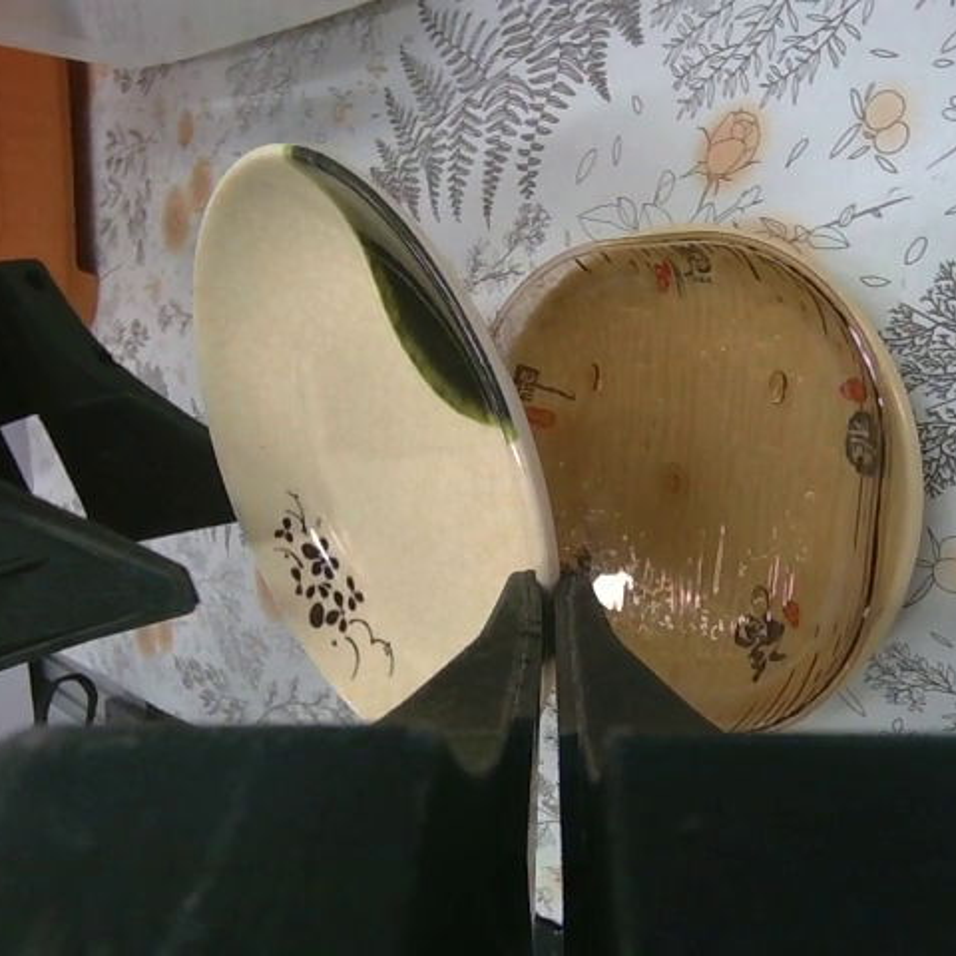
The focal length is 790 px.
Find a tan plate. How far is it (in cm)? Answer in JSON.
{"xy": [719, 480], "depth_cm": 23.5}
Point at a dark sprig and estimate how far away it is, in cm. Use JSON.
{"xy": [325, 590], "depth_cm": 23.7}
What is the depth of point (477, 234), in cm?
30.4
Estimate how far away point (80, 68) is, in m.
0.56
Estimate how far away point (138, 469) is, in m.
0.26
